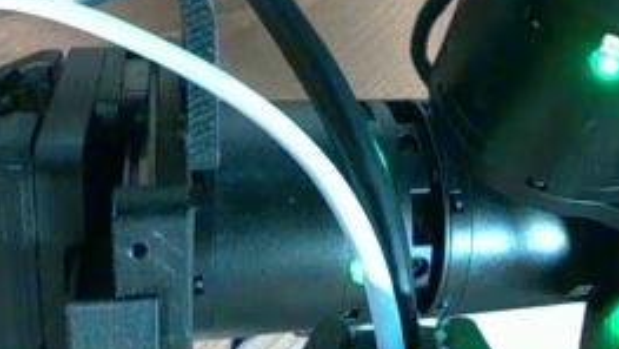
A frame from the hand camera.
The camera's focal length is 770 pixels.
Is it the surface at (10, 203) or the surface at (431, 239) that's closer to the camera?
Answer:
the surface at (10, 203)
Is it the surface at (577, 130) or the surface at (396, 112) that's closer to the camera?
Answer:
the surface at (577, 130)
I want to know how far the surface at (213, 272) is from the camera. Answer in cm.
Answer:
16.7 cm
depth of the surface at (486, 258)
Answer in cm.
Answer:
17.5 cm
Depth reading at the surface at (210, 189), in cm?
Answer:
16.5 cm
